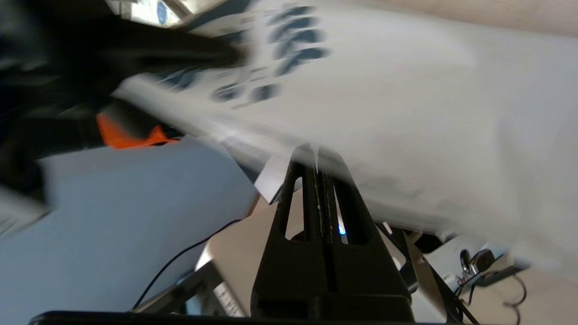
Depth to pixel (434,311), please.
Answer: 15.3 in
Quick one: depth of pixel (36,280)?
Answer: 33.9 in
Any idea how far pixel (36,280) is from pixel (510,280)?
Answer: 55.6 in
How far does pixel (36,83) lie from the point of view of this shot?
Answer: 5.7 in
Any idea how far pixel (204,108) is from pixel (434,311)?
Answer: 16.0 in
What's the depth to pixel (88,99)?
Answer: 6.3 in
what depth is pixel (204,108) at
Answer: 6.1 in
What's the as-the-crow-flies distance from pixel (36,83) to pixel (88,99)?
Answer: 0.9 in
